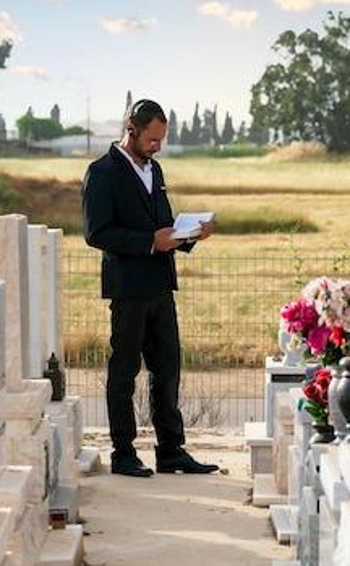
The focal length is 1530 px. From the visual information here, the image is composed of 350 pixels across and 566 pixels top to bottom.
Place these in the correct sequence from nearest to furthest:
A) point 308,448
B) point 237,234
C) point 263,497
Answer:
point 308,448 → point 263,497 → point 237,234

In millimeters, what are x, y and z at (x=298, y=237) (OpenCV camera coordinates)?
(1698, -621, 20943)

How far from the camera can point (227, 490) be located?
740 cm

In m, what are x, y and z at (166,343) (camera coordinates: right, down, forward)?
(-0.04, 0.30, 7.60)

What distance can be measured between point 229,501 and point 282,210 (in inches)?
592

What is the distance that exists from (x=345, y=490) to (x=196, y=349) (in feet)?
31.4

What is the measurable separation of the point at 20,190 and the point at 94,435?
13.6 metres

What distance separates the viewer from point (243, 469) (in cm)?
798

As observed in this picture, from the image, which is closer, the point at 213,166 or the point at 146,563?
the point at 146,563

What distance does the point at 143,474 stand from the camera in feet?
25.0

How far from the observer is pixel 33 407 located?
597 centimetres

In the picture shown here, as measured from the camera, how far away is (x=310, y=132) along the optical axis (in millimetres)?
24106

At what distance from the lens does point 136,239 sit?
7.31 meters

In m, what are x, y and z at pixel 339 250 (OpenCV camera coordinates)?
(2.28, -0.45, 21.17)

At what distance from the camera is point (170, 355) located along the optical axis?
7627 mm

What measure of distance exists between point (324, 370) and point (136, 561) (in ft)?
4.32

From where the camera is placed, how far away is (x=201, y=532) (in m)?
6.57

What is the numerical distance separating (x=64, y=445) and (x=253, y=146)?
651 inches

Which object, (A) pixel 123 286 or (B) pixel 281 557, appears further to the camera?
(A) pixel 123 286

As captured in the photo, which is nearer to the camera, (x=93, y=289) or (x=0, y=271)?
(x=0, y=271)

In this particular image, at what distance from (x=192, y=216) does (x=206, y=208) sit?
1436 centimetres

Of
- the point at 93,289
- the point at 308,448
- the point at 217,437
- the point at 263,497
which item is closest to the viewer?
the point at 308,448

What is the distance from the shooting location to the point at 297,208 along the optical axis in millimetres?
22159
